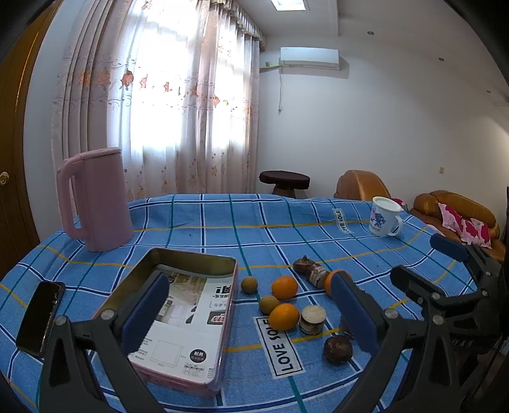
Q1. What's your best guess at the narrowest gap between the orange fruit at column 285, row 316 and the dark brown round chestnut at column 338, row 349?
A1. 1.8 in.

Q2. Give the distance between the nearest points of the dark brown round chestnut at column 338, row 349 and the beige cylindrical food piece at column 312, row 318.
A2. 0.8 in.

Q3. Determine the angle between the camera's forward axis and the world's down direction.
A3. 70 degrees.

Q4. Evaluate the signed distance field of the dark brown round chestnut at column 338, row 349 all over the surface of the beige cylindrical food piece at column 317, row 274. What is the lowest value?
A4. 4.3 in.

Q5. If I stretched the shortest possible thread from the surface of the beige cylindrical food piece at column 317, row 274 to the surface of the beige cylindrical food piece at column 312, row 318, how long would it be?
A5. 2.5 in.

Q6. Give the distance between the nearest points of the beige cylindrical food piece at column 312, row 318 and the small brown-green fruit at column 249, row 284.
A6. 3.4 in.

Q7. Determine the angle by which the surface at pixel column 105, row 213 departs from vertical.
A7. 5 degrees.

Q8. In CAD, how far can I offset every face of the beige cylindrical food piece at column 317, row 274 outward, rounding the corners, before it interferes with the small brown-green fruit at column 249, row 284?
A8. 3.4 in.

